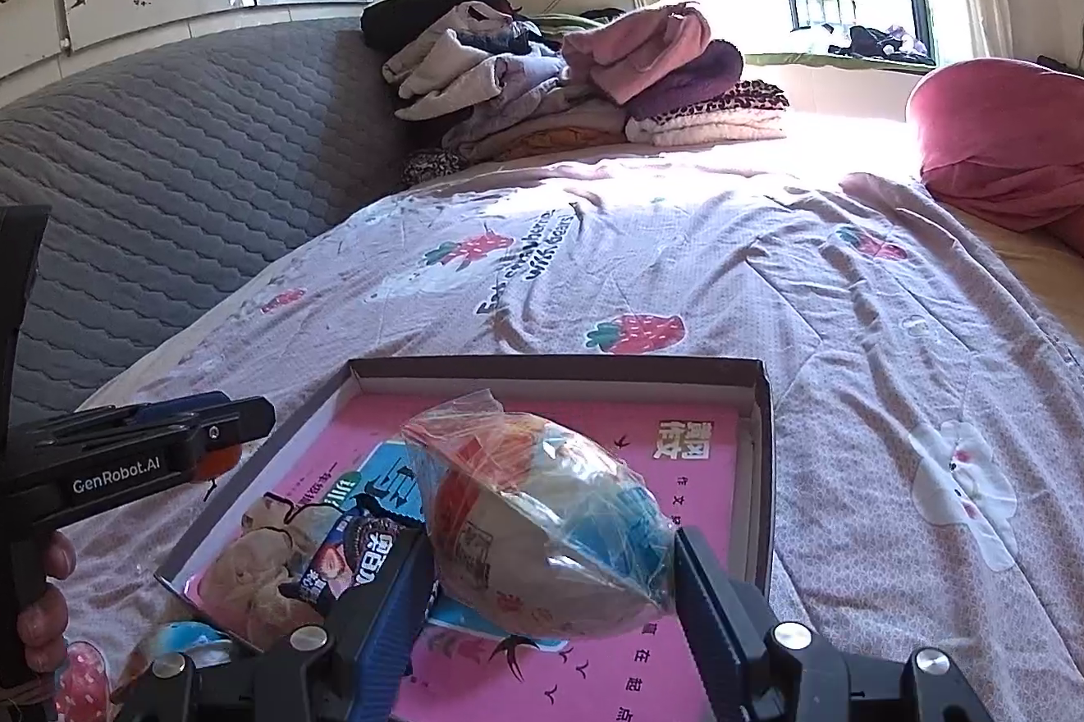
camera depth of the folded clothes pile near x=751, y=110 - 92.4 centimetres.
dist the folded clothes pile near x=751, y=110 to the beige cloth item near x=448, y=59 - 74.2 centimetres.
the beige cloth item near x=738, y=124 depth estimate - 92.9 centimetres.
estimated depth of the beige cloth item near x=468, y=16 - 103.9 centimetres.
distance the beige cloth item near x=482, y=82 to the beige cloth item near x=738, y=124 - 60.6 centimetres.
